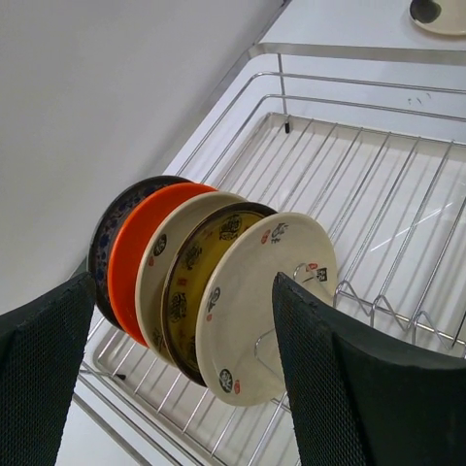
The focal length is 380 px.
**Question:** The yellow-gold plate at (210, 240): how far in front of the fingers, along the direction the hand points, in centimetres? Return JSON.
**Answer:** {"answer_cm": 10.3}

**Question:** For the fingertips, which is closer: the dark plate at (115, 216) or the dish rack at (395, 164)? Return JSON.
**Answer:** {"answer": "dark plate"}

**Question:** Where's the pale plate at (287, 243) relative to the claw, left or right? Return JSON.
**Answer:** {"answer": "right"}

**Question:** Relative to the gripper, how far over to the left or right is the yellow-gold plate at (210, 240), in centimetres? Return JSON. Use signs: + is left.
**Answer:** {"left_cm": -1.6}

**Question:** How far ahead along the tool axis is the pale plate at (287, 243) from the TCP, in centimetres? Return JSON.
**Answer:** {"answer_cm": 9.9}

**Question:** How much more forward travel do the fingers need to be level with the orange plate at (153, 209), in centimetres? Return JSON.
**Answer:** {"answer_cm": 12.9}

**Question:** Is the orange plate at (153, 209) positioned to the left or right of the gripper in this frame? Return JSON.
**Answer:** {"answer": "left"}

